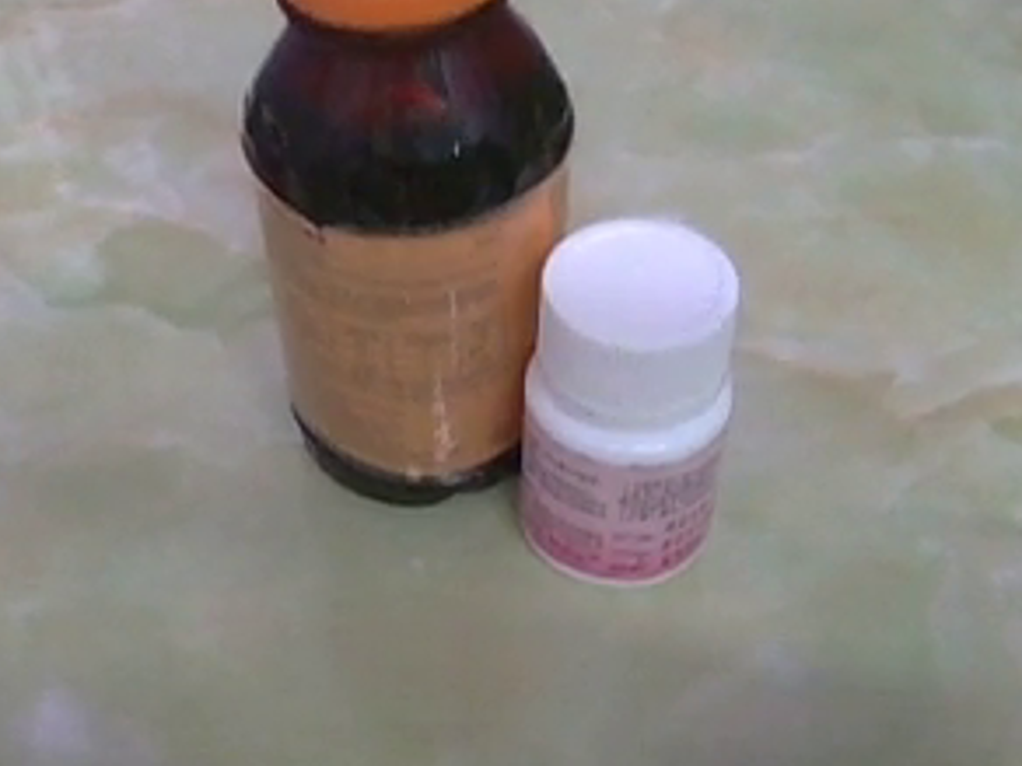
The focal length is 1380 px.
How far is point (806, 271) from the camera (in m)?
0.250
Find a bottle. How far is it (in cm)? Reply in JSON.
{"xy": [411, 103], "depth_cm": 16.8}
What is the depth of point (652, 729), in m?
0.191
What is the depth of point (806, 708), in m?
0.191
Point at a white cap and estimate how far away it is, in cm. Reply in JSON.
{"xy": [635, 292], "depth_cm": 17.9}
